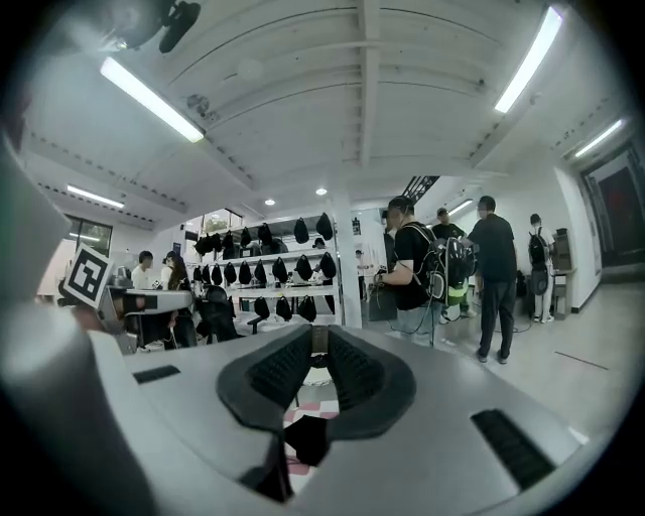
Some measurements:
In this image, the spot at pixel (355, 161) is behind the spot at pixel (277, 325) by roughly 0.6 m.
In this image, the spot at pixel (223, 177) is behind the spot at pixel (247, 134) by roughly 0.7 m.
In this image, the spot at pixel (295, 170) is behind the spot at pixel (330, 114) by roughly 1.0 m.
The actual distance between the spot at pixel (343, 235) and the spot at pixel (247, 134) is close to 1.8 m.
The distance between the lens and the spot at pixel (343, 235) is 2.0 m.
